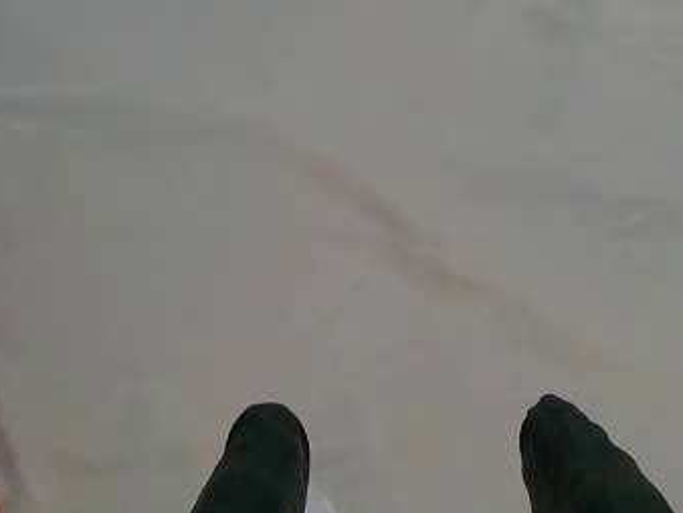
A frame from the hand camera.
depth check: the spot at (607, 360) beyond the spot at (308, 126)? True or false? False
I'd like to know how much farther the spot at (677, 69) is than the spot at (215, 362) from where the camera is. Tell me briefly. Just about 5.9 inches.
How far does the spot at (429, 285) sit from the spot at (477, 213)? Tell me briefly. Roughly 2.7 inches in a straight line.
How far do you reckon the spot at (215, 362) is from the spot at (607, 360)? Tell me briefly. Just about 8.6 inches.
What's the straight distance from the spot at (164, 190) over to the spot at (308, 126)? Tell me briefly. Close to 4.5 inches.
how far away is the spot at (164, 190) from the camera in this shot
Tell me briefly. About 22.1 inches from the camera.
